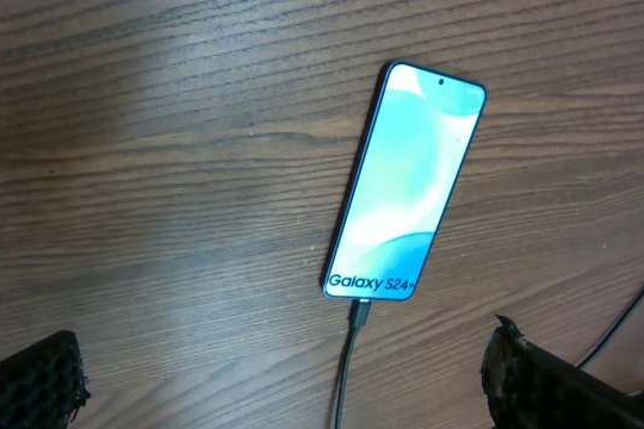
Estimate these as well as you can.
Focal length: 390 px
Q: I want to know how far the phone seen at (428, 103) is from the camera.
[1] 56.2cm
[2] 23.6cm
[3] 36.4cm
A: 2
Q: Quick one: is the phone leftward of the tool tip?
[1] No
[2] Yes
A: 1
